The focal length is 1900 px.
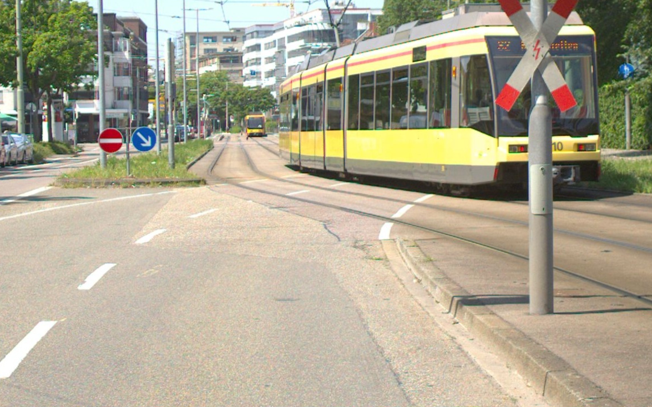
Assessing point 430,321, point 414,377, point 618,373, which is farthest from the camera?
point 430,321

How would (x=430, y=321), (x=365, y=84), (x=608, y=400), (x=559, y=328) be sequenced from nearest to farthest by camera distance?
1. (x=608, y=400)
2. (x=559, y=328)
3. (x=430, y=321)
4. (x=365, y=84)

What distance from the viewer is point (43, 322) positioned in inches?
554

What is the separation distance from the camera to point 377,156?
4291cm

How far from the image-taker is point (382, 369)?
11396 millimetres

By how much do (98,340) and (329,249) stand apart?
338 inches

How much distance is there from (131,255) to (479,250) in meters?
3.82

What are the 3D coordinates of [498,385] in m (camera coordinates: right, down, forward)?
(0.97, 1.02, 10.79)

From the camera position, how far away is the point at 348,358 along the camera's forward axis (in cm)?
1189

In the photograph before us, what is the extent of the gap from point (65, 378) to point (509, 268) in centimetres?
723

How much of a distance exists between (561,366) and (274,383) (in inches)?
63.7

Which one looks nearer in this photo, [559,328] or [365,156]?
[559,328]

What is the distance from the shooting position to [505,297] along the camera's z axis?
14.5 metres

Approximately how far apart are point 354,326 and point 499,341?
1.46 m

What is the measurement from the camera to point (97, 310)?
15059mm

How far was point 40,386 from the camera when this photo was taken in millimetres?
10860

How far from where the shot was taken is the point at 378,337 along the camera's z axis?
13.0 meters

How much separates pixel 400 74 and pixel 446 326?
27.1 m

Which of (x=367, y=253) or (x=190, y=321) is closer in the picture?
(x=190, y=321)

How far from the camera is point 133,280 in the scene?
1788 centimetres

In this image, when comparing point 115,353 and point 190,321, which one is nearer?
point 115,353

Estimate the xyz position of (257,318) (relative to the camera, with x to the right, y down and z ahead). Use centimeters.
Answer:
(-51, 85, 1425)

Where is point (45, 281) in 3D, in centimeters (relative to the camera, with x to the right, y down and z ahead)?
(-264, 73, 1789)
